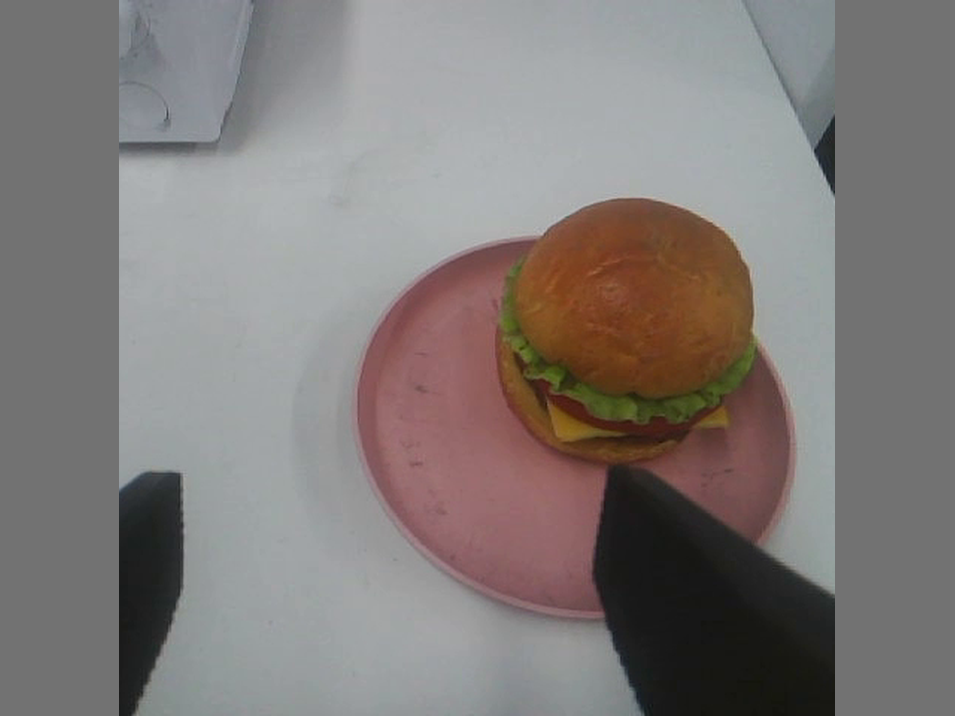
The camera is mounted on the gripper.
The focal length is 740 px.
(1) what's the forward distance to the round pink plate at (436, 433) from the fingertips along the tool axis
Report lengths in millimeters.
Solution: Around 238 mm forward.
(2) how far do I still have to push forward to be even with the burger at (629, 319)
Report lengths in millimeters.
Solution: 191 mm along the approach axis.
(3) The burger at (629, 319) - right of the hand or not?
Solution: Yes
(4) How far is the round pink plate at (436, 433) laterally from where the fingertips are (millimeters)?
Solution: Probably 28 mm right.
